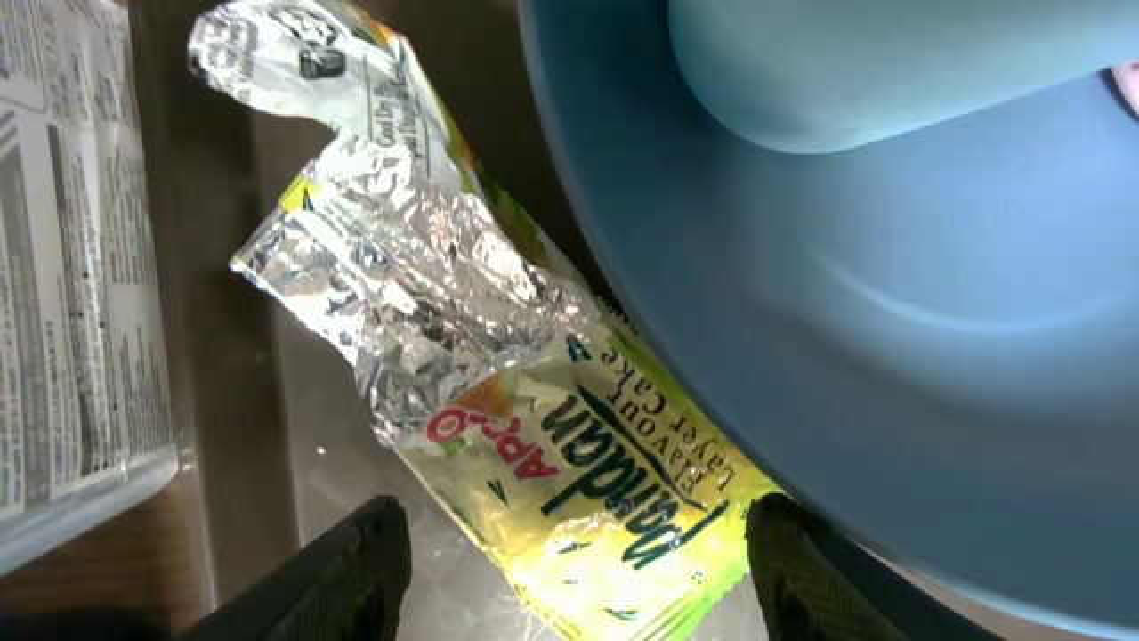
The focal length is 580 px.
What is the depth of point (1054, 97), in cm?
12.2
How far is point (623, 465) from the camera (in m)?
0.115
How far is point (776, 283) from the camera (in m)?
0.118
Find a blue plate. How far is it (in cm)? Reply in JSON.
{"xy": [880, 291], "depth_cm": 12.4}
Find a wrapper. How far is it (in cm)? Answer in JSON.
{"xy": [536, 417], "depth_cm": 11.6}
